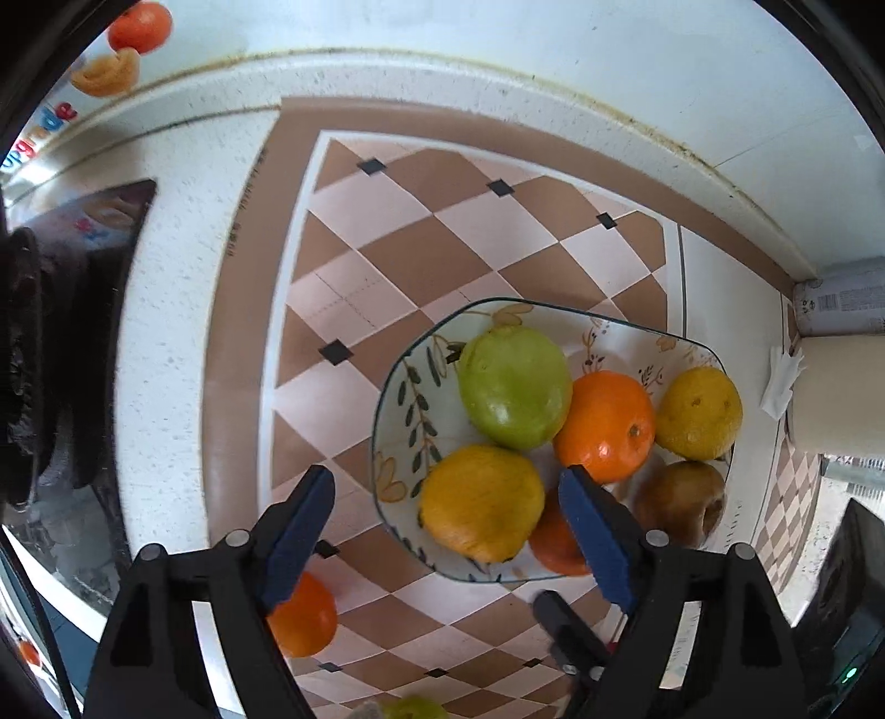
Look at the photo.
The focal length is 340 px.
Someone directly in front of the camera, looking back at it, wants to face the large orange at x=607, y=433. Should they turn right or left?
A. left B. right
A

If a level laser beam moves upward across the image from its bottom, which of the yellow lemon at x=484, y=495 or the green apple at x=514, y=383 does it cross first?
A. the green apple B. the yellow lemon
B

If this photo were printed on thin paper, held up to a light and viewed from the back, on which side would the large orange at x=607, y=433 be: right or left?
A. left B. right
A

